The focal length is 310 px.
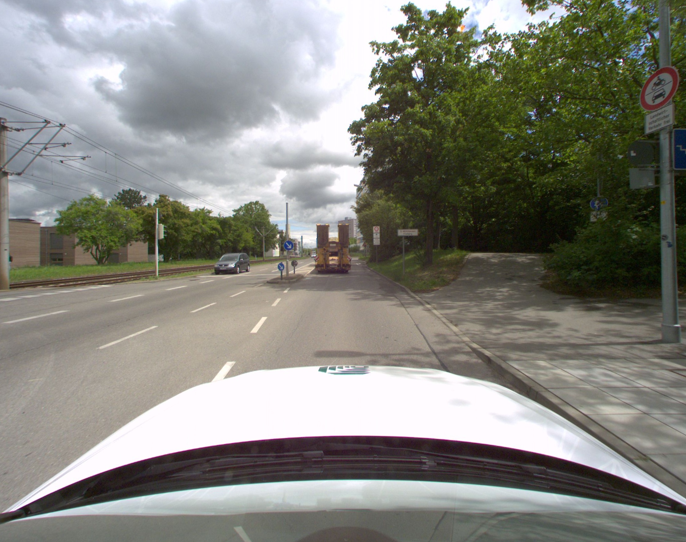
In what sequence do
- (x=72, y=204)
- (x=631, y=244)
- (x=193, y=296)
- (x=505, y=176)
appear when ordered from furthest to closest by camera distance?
(x=72, y=204)
(x=505, y=176)
(x=193, y=296)
(x=631, y=244)

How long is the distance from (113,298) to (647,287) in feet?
53.2

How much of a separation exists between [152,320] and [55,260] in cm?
5264

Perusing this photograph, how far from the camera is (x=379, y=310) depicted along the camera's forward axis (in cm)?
789

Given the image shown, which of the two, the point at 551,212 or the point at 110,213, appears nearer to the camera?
the point at 551,212

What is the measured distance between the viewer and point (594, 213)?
8.17m

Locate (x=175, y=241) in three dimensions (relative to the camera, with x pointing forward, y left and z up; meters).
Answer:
(39.85, 21.86, 3.86)

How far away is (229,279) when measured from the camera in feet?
59.2

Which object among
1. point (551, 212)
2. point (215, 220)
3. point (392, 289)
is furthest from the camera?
point (215, 220)

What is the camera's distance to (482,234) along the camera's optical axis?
34.9 m

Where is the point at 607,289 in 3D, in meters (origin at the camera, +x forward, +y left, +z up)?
(8.61, -7.24, -0.48)

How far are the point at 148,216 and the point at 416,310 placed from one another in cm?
3526

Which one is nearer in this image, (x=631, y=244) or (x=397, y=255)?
(x=631, y=244)

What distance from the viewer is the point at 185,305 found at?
9.24 m

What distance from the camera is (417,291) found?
1139 centimetres

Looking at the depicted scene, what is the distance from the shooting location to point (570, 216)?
1829 centimetres

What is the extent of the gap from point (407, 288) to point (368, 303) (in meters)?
3.35

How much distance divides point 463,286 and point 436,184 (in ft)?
14.5

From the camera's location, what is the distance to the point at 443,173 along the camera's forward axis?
512 inches

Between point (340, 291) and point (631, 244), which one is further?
point (340, 291)

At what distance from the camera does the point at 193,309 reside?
863 centimetres

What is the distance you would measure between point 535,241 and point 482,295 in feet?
53.6

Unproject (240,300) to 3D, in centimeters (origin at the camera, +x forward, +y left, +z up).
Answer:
(989, 327, -92)
